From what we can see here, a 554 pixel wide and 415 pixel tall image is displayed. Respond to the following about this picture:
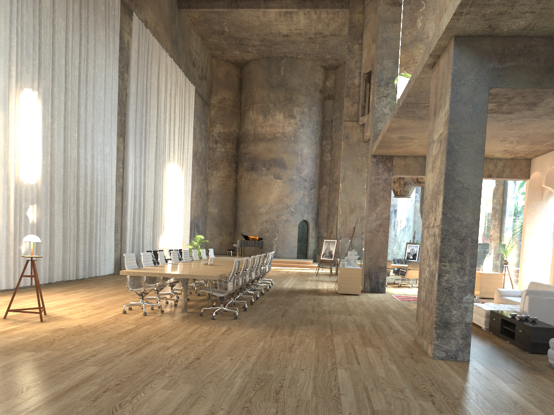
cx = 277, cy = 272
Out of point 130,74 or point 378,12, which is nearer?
point 378,12

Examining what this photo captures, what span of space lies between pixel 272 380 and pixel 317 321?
3659 millimetres

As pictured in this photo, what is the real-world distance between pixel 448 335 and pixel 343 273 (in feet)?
22.5

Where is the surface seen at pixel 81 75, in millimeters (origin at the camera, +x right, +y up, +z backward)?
(-5168, 5180, -12564)

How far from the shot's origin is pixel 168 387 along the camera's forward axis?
4.29 meters

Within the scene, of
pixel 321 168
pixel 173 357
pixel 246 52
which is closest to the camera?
pixel 173 357

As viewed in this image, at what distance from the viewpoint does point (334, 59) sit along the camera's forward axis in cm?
2644

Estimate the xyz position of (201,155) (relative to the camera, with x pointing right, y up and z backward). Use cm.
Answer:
(-409, 629, -2579)

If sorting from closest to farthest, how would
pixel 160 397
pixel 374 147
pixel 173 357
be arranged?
pixel 160 397
pixel 173 357
pixel 374 147

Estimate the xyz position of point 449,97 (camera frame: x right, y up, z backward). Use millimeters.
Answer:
(2042, 2067, -5635)

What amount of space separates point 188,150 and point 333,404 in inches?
800

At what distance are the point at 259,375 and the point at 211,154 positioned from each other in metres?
24.2

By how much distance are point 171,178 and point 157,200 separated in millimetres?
2073

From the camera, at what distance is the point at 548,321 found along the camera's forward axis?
311 inches

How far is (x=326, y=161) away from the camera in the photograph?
93.4ft

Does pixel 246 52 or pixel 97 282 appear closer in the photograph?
pixel 97 282

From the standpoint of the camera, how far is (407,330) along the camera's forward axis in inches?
302

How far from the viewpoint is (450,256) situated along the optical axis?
5.73 metres

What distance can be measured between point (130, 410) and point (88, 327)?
3.49m

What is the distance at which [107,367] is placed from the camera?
191 inches

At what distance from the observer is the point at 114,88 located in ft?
47.8

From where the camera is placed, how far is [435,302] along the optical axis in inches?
229
